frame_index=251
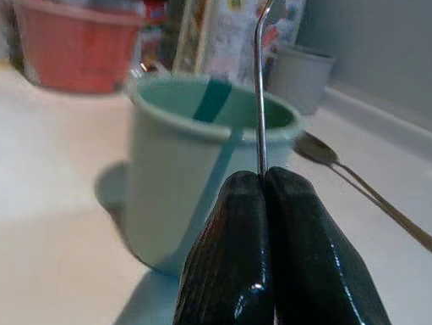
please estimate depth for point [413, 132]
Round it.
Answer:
About 0.40 meters
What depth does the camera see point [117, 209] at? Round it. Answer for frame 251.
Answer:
About 0.21 meters
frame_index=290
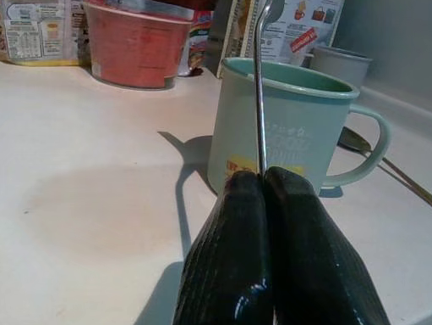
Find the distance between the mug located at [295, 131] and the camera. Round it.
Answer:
About 0.18 meters
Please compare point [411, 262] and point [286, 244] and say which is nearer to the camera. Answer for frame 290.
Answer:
Point [286, 244]
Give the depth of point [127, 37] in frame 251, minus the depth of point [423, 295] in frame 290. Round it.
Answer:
0.17 meters
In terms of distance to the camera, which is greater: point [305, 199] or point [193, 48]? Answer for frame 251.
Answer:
Point [193, 48]
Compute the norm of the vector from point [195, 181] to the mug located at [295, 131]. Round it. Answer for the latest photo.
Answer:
About 0.08 meters
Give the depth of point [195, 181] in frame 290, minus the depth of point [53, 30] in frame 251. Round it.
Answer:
-0.08 meters
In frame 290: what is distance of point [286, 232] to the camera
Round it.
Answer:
About 0.07 meters
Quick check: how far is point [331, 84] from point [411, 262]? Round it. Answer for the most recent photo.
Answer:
About 0.12 meters
